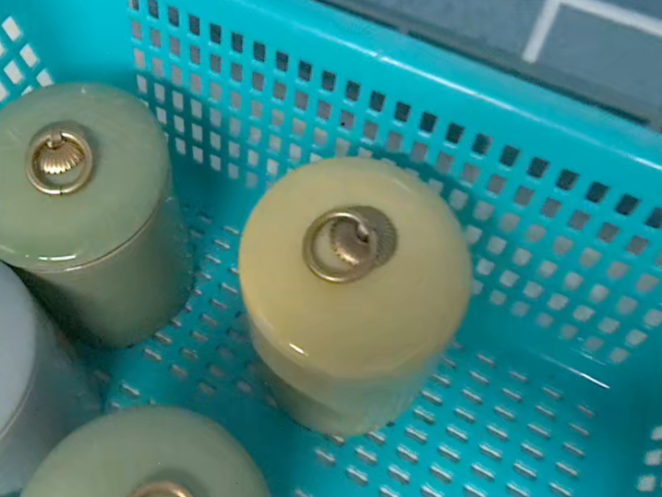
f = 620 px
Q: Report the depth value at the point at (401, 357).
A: about 0.205 m
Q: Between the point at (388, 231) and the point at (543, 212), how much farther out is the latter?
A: about 0.043 m
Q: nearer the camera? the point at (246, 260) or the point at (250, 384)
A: the point at (246, 260)
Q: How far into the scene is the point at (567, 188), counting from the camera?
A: about 0.244 m
